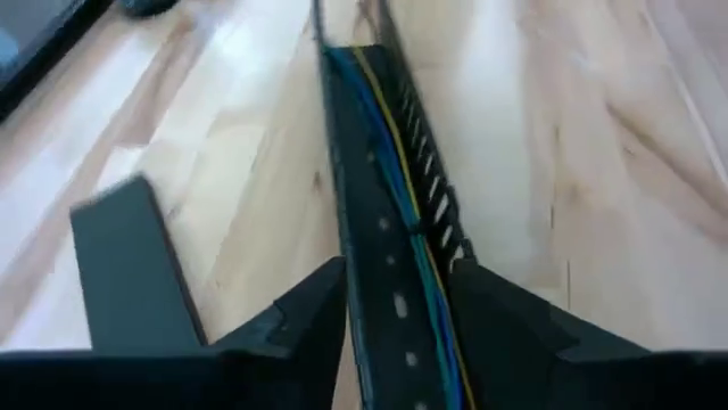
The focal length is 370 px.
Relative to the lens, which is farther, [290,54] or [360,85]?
[290,54]

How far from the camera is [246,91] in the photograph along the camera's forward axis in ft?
0.982

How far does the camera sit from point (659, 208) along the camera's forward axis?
200mm

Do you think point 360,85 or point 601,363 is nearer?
point 601,363

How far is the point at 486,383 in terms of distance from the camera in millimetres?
82

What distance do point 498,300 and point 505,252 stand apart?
0.426 ft

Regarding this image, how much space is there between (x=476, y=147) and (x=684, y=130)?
0.127 m

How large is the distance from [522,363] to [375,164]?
177mm

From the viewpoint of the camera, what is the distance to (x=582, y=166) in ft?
0.724

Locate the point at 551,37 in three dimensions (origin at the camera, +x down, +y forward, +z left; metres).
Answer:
(-0.136, 0.290, -0.146)

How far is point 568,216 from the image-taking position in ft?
0.670

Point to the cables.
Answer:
[412, 228]

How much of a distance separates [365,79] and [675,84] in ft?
0.693

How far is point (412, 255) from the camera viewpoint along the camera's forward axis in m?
0.197

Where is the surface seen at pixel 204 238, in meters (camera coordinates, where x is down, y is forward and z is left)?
(0.018, 0.226, 0.100)

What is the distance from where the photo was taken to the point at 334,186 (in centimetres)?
22.7

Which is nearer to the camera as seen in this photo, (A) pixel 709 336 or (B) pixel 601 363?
(B) pixel 601 363

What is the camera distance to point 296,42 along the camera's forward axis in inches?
12.93
